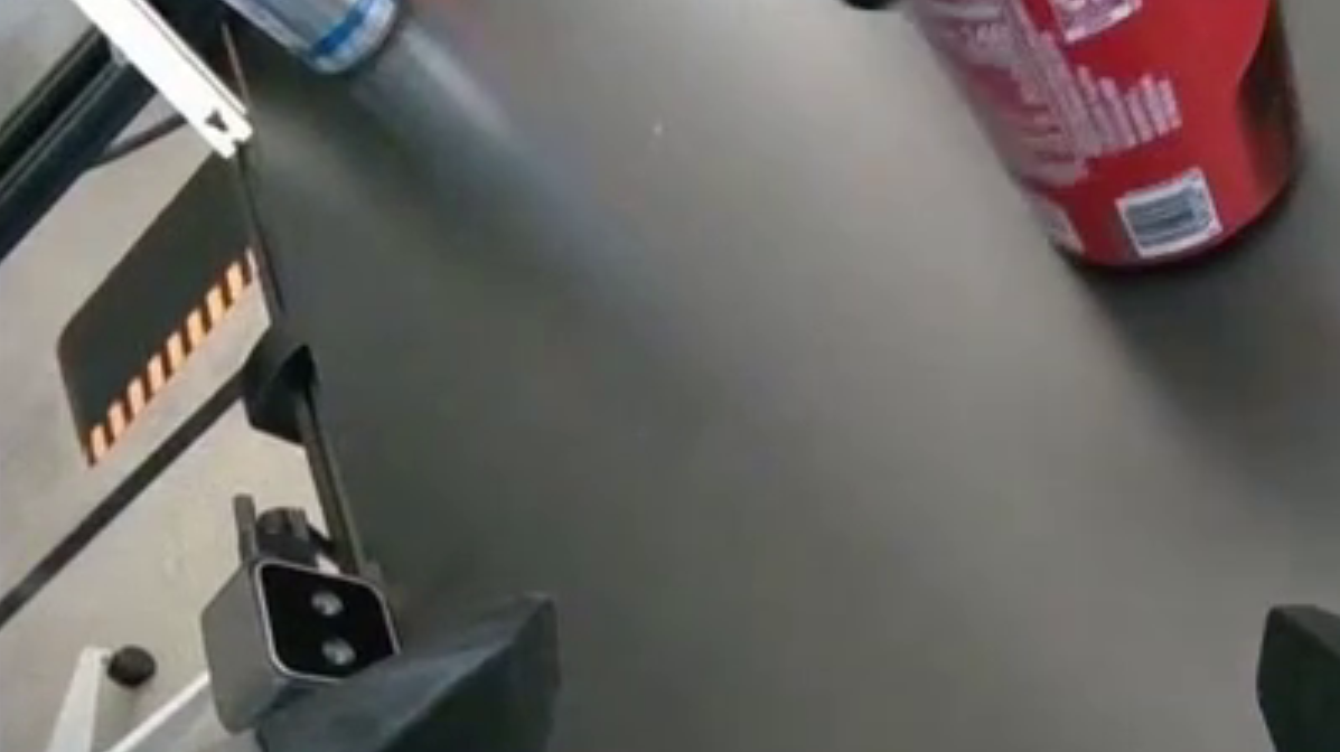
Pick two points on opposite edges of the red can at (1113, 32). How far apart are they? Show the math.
True span ≈ 6.5 cm
Edge pixels: (946, 60), (1277, 6)
Apparent span = √((1277 − 946)² + (60 − 6)²) = 335 px
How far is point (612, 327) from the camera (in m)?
0.344
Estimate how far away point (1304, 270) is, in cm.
23.9
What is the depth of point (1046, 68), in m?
0.199
